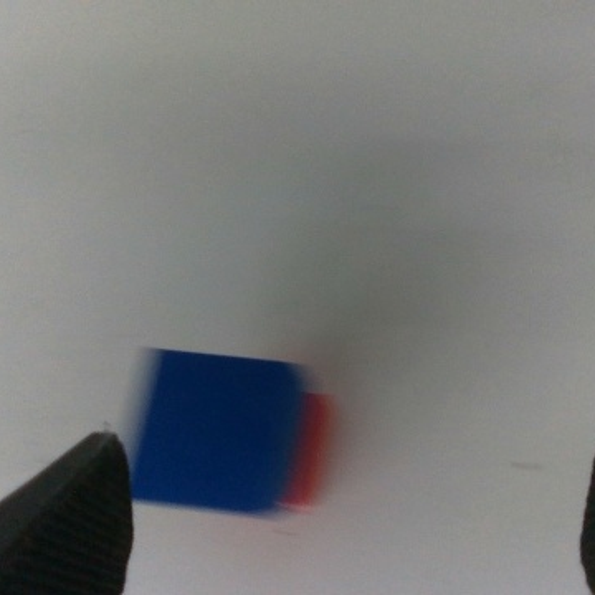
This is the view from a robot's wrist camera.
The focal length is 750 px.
* **end effector lateral offset to the red cube at (316, 450) (cm; positive means right):** -0.7
* **the red cube at (316, 450) forward offset from the gripper tips along the approach axis (cm):** 22.9
